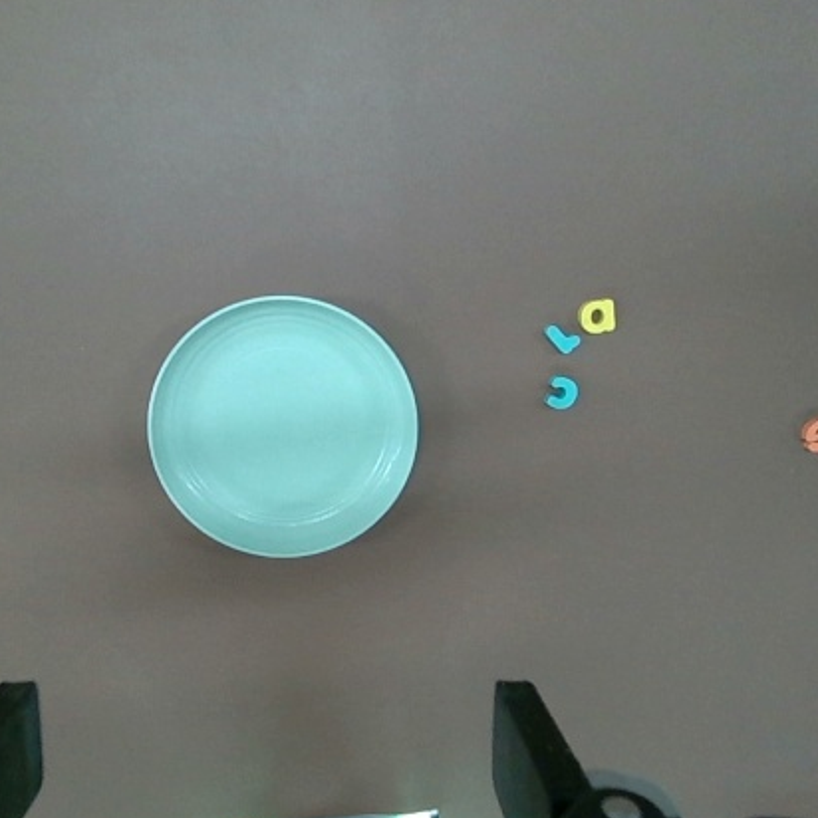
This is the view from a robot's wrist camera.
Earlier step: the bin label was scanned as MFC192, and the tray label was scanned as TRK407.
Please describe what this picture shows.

A round turquoise plate rests on a plain grey-brown surface beside a few small, colourful letter-shaped pieces, with dark gripper fingers visible at the bottom edge.

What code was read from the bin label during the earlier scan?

MFC192

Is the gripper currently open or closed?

It is open.

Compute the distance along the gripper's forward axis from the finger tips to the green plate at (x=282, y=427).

425 millimeters

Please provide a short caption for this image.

A turquoise plate and small colourful letters lie on a grey-brown surface.

